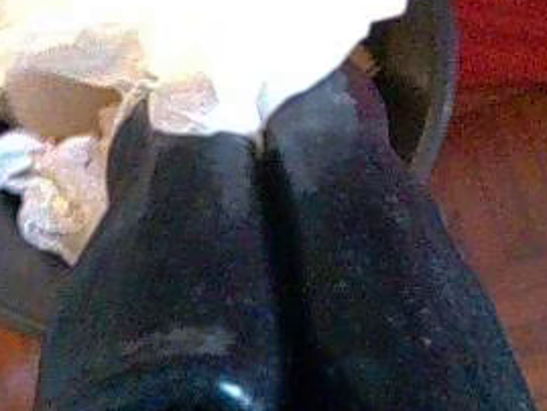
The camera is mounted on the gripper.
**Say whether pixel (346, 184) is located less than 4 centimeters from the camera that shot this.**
No

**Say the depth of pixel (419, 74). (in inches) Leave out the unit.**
16

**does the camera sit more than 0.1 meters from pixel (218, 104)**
No

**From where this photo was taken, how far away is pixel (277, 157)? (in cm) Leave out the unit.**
7

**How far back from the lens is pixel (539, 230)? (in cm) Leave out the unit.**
67

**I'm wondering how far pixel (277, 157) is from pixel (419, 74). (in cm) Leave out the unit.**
35

